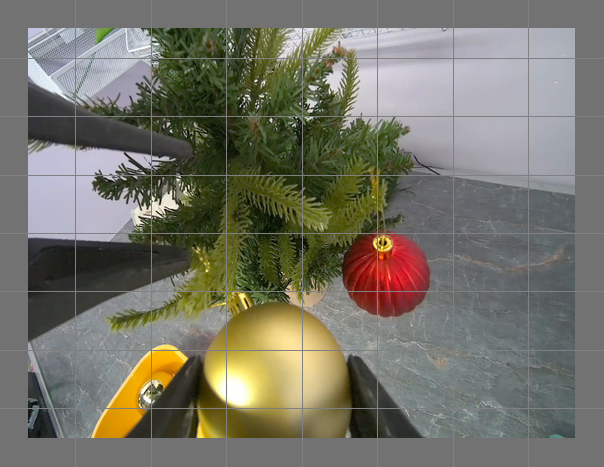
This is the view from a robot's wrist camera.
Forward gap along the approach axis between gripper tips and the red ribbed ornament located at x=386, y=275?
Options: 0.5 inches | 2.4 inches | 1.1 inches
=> 2.4 inches
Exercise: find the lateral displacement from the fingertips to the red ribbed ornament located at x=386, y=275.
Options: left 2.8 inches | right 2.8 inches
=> right 2.8 inches
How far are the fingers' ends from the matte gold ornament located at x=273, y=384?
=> 1.0 inches.
